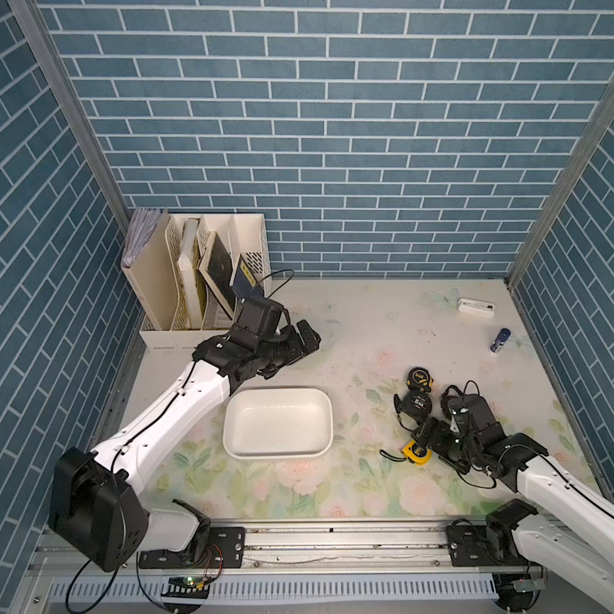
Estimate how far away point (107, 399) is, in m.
1.01
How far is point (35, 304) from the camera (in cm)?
74.7
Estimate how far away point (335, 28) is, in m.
0.74
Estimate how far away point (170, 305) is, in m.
1.05
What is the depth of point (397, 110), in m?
0.86
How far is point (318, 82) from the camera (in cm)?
82.1
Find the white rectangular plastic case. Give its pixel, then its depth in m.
(481, 308), 1.139 m
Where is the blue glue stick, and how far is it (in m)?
(504, 333), 0.992 m
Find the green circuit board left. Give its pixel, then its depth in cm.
(188, 586), 72.7 cm
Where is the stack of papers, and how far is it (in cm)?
(144, 222), 94.4 cm
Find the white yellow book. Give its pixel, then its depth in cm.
(192, 264), 90.0 cm
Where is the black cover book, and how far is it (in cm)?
(216, 268), 100.9 cm
